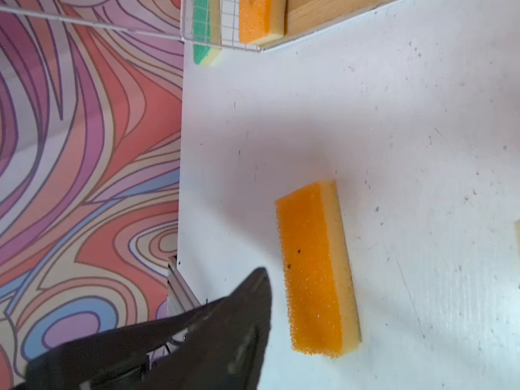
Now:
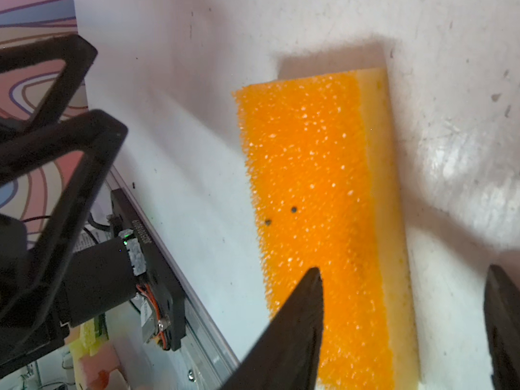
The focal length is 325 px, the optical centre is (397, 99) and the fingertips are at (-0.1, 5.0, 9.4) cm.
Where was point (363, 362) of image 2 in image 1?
[332, 322]
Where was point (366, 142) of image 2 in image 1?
[324, 211]
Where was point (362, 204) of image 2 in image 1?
[324, 240]
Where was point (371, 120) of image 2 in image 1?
[327, 200]
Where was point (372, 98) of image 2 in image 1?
[327, 192]
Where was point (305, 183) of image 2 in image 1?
[303, 237]
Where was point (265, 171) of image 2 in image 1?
[287, 238]
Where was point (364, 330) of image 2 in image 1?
[331, 307]
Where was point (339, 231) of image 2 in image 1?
[317, 256]
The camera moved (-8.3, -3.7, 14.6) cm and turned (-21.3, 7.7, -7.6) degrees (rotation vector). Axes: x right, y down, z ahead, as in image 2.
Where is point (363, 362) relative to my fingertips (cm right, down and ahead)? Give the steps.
In image 1: (332, 322)
Lens distortion: small
Without the rotation = (332, 322) rotated by (21.3, -7.7, 7.6) degrees = (280, 169)
Shift in y = 169 - 362 = -193 px
Pixels from centre = 169 - 99 = 70 px
Depth = (focal length · move down - pixels from centre · move ahead) / shift = (325 · (-3.7) - 70 · 14.6) / (-193) = (-1202.5 - 1022) / (-193) = -2224.5 / (-193) = 11.5 cm
Right of the camera ≈ -1.2 cm
Down from the camera ≈ 8.7 cm
Offset = (right, down, depth) - fingertips = (-1.2, 8.7, 11.5) - (-0.1, 5.0, 9.4) = (-1.1, 3.7, 2.1) cm
Between the fingers? no
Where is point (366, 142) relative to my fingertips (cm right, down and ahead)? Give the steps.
In image 1: (324, 211)
Lens distortion: small
Without the rotation = (324, 211) rotated by (21.3, -7.7, 7.6) degrees = (275, 75)
Shift in x = 275 - 366 = -91 px
Pixels from centre = 275 - 397 = -122 px
Depth = (focal length · move right - pixels from centre · move ahead) / shift = (325 · (-8.3) - (-122) · 14.6) / (-91) = (-2697.5 - (-1781.2)) / (-91) = -916.3 / (-91) = 10.1 cm
Right of the camera ≈ -0.9 cm
Down from the camera ≈ 1.2 cm
Offset = (right, down, depth) - fingertips = (-0.9, 1.2, 10.1) - (-0.1, 5.0, 9.4) = (-0.8, -3.8, 0.7) cm
Between the fingers? no
